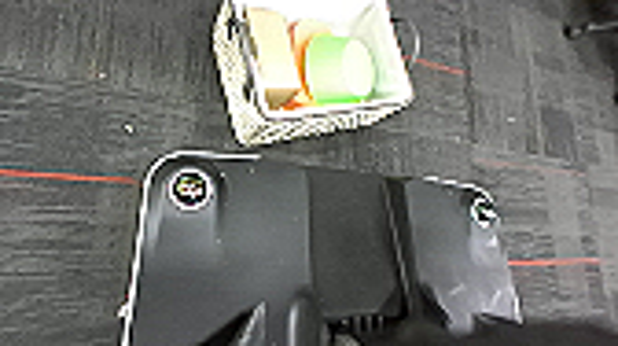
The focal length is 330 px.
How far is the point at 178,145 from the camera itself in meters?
0.710

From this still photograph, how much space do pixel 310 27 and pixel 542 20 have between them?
1.180m

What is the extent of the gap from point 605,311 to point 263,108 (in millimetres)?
1473

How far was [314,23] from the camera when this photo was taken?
31.68 inches

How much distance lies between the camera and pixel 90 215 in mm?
624

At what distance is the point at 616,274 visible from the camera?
1285 millimetres

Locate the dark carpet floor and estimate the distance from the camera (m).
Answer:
(82,101), 0.650 m

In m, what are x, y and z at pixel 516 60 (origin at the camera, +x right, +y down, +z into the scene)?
(0.812, -0.465, 1.255)

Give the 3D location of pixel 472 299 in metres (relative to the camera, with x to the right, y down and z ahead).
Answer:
(0.294, 0.206, 0.575)

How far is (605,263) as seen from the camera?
126.8cm

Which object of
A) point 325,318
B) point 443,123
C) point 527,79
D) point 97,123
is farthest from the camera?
point 527,79

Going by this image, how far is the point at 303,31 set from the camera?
787mm

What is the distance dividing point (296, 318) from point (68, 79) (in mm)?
629

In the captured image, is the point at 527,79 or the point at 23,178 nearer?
the point at 23,178

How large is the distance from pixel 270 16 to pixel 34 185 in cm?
55.1

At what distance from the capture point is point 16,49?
61.8 cm

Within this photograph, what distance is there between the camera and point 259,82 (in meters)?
0.621

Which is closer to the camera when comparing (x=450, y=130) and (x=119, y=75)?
(x=119, y=75)

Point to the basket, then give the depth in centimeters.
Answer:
(314, 119), 69.6 centimeters
